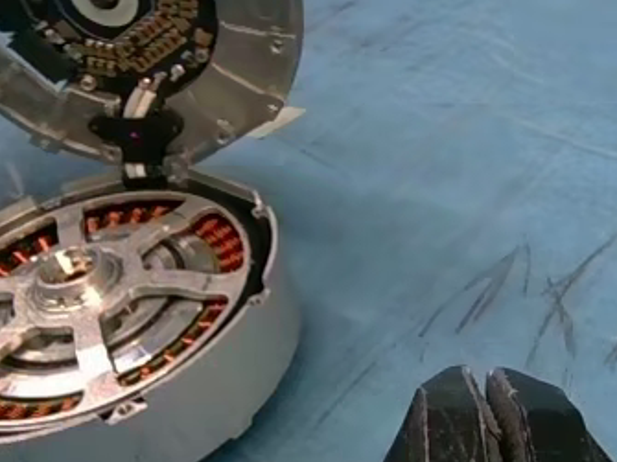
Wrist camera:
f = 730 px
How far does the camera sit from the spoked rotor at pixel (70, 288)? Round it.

7 inches from the camera.

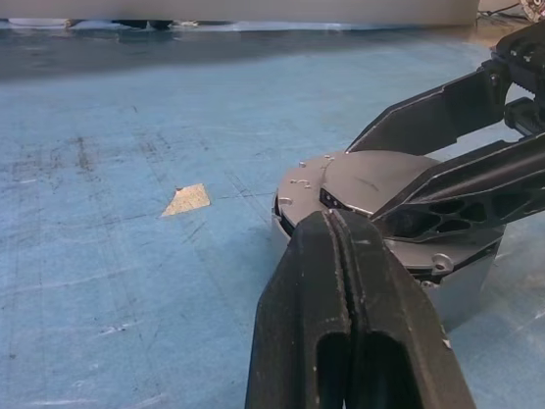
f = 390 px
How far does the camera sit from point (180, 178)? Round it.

10 inches from the camera.

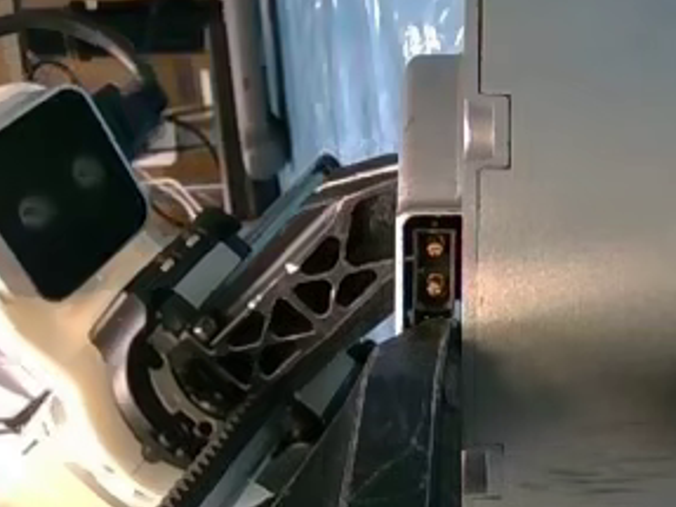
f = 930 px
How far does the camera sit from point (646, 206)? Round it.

3 inches from the camera.

